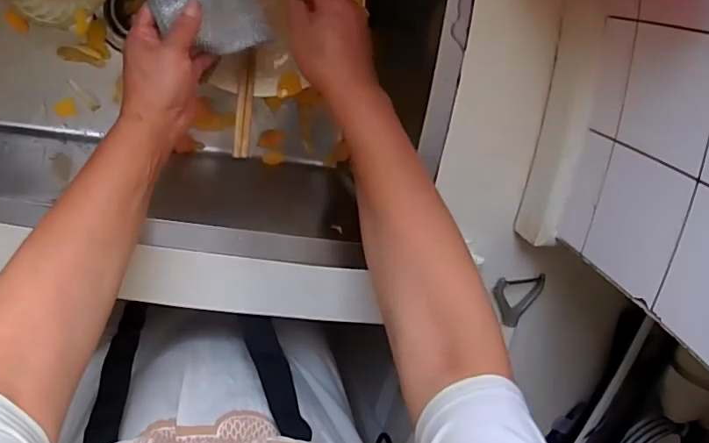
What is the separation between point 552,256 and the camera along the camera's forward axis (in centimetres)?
56.0

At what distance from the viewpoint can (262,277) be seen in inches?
19.11

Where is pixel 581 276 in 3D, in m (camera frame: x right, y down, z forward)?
(0.266, 0.066, 0.584)

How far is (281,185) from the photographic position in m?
0.664

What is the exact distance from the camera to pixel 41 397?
26.8 centimetres

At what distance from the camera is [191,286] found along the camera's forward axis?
0.476m

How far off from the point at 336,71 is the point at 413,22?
21.8 cm

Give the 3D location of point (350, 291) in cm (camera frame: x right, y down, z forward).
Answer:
(-0.3, 6.5, 50.9)

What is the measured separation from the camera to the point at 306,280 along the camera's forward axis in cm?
49.5

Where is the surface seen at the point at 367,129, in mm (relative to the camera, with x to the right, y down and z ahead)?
(11, -68, 402)

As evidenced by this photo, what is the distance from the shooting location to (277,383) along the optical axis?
44.6cm

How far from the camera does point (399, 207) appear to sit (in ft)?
1.294

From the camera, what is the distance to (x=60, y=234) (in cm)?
30.5
